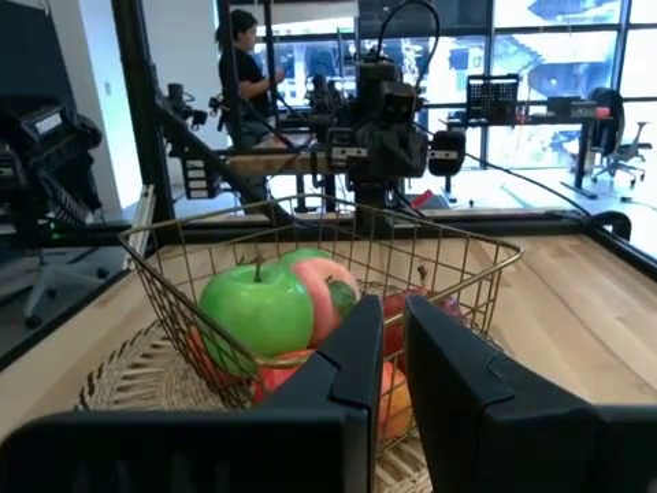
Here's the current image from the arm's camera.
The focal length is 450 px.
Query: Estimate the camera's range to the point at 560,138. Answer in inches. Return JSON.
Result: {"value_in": 166.1}
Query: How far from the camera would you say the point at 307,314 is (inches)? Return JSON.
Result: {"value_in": 13.2}
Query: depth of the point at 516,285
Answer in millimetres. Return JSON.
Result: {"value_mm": 574}
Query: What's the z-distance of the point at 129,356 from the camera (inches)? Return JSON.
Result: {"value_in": 17.7}
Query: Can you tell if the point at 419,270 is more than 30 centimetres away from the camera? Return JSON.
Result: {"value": true}
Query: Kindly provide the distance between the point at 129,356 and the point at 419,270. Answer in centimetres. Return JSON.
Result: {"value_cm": 35.5}
